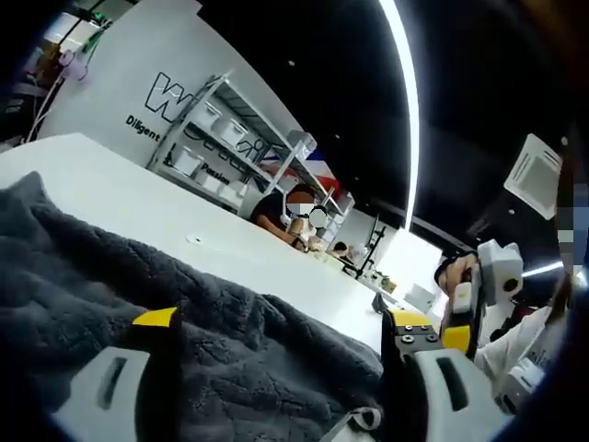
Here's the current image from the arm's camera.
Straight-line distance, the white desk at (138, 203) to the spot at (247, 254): 0.31 meters.
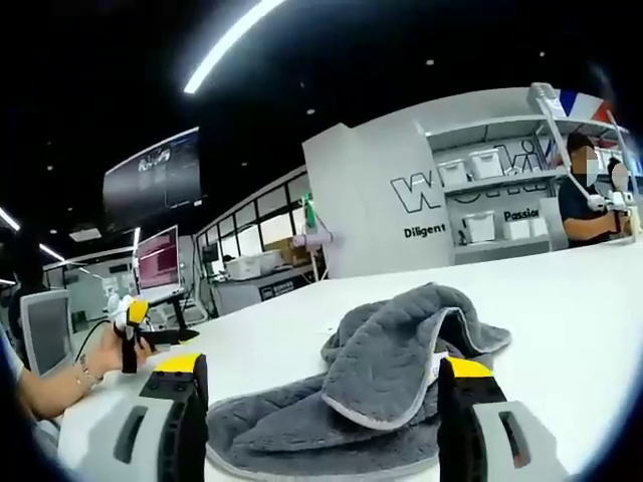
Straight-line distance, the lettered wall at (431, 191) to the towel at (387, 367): 2.52 meters.
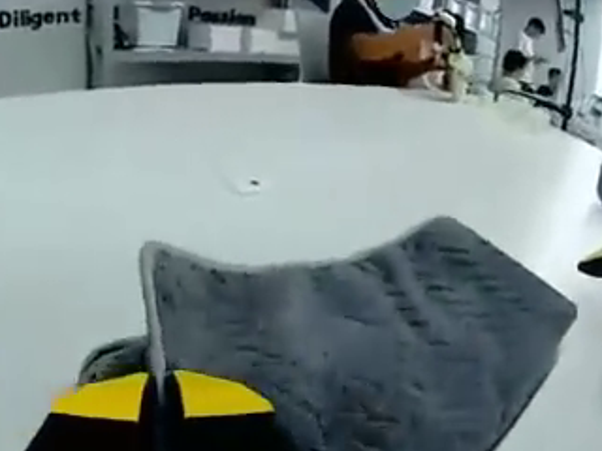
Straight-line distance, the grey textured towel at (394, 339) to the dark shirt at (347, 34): 1.55 meters.
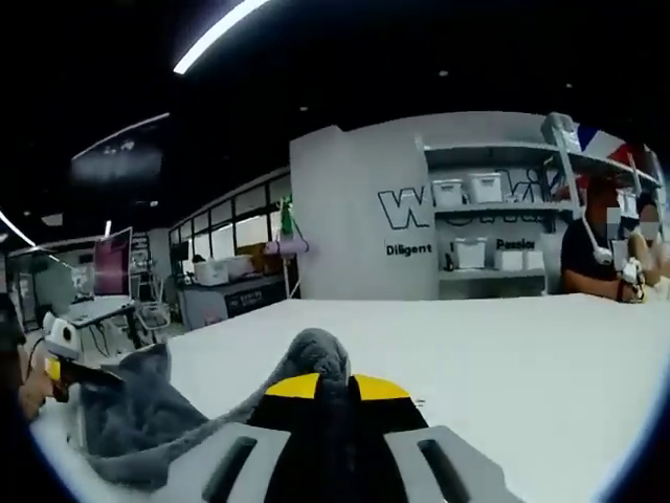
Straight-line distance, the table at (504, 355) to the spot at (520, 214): 2.38 meters.
